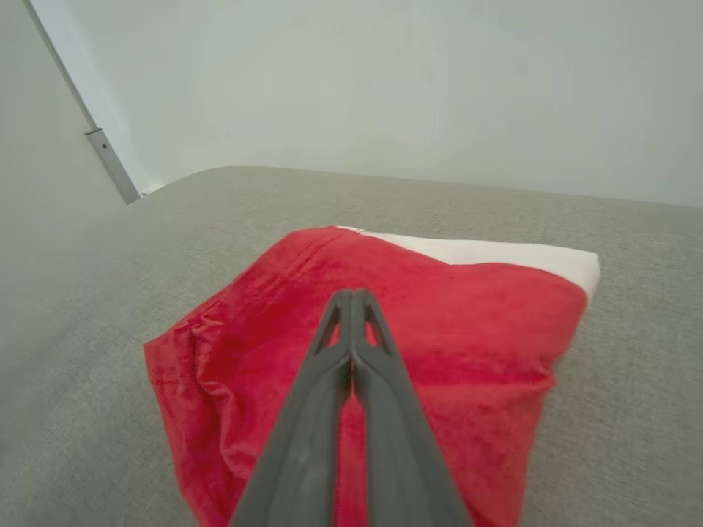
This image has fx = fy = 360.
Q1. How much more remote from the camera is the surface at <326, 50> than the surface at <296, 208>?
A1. 0.193m more distance.

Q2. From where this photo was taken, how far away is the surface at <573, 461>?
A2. Approximately 0.135m.

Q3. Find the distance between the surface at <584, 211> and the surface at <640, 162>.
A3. Looks like 0.208m.

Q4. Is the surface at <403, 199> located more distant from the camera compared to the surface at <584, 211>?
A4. Yep

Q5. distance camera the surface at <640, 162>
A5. The surface at <640, 162> sits about 0.395m away.

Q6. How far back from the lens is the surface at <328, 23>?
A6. It's about 0.510m away.

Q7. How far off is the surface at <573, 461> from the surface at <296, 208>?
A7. Approximately 0.280m.

